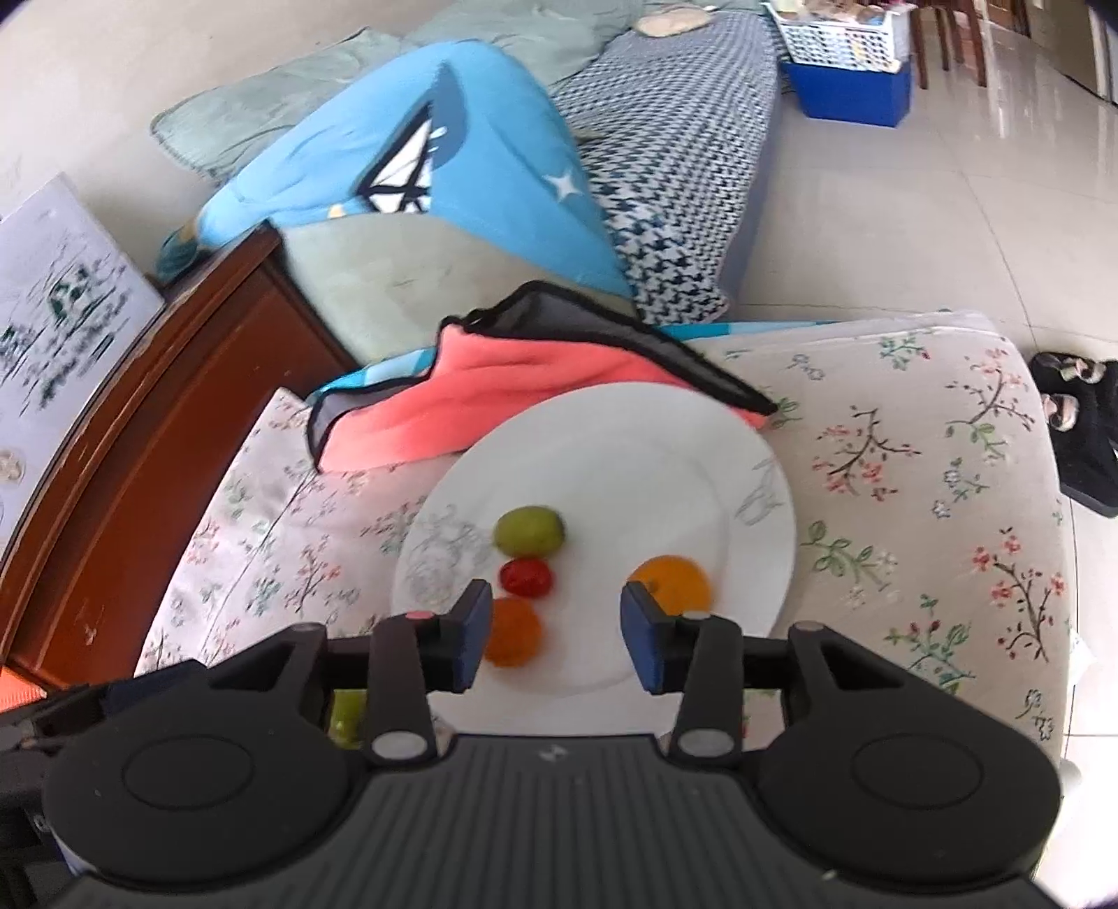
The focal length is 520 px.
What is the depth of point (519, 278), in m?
0.362
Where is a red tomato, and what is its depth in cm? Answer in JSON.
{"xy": [522, 575], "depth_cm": 23.7}
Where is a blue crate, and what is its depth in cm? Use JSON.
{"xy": [829, 93], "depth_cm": 107.2}
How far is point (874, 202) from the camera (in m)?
0.848
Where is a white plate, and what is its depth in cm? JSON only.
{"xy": [646, 471], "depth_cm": 26.6}
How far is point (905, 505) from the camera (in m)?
0.199
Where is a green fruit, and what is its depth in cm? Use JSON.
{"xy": [530, 531], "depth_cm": 24.4}
